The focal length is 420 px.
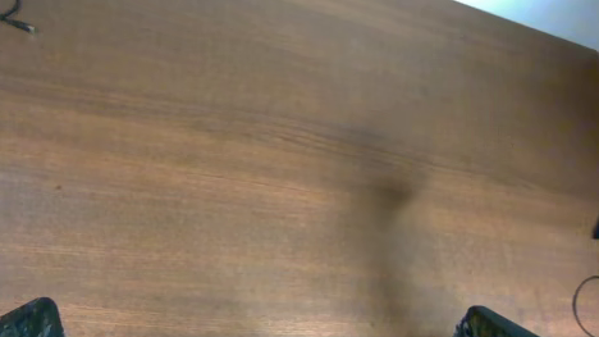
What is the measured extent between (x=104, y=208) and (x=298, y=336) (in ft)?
0.860

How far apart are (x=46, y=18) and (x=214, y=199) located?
12.15 inches

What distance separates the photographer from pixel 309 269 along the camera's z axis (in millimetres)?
514

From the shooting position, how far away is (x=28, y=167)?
42.2 centimetres

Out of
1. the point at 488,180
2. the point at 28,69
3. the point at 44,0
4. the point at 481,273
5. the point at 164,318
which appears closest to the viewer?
the point at 164,318

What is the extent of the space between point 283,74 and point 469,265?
1.290ft

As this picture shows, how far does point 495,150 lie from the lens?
0.759 meters

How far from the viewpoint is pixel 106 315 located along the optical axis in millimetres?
399

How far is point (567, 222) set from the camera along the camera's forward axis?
0.762 m

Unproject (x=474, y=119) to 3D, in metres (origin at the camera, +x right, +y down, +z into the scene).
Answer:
(0.312, -0.087, 0.769)

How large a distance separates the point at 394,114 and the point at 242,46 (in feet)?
0.873

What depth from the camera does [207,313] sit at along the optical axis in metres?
0.442

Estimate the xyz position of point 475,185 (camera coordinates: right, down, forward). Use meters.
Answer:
(0.287, 0.028, 0.700)

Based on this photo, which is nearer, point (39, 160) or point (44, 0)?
point (39, 160)

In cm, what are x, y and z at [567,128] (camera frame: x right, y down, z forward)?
(54.6, -8.0, 88.5)

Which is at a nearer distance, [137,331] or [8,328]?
[8,328]

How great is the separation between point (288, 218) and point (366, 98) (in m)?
0.259

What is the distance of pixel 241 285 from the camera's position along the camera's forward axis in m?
0.469

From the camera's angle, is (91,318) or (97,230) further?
(97,230)

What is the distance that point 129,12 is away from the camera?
0.553 m

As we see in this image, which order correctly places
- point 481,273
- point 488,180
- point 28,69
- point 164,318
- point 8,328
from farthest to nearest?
point 488,180 → point 481,273 → point 28,69 → point 164,318 → point 8,328

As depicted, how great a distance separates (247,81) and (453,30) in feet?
1.604

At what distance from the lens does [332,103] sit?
0.642m
